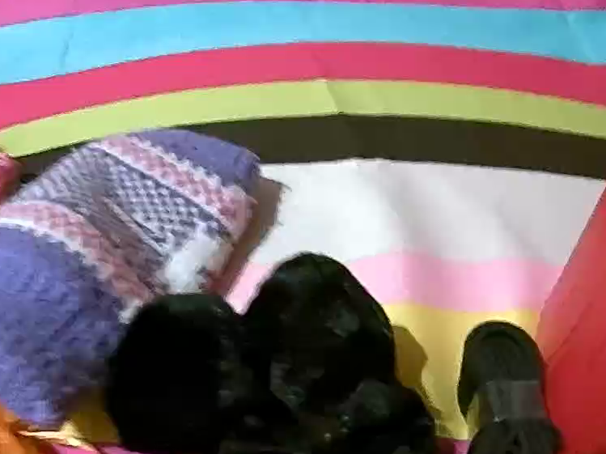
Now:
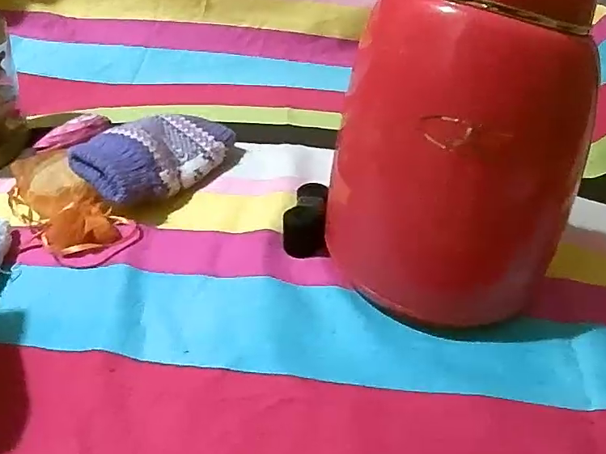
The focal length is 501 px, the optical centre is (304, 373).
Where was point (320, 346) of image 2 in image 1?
out of view
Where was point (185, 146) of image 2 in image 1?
[164, 212]
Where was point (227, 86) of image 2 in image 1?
[210, 52]
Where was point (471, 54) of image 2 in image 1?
out of view
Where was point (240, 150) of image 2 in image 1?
[274, 184]
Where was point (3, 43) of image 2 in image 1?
out of view
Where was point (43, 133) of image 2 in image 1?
out of view
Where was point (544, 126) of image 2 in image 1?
out of view
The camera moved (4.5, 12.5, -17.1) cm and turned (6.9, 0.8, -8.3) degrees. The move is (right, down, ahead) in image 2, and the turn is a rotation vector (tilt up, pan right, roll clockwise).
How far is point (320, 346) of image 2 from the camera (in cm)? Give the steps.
Same point in image 1: out of view, so can't triangulate
Depth ≈ 24.9 cm
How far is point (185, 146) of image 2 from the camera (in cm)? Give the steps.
Same point in image 1: (164, 212)
Lens distortion: too large to triangulate
Depth ≈ 33.3 cm
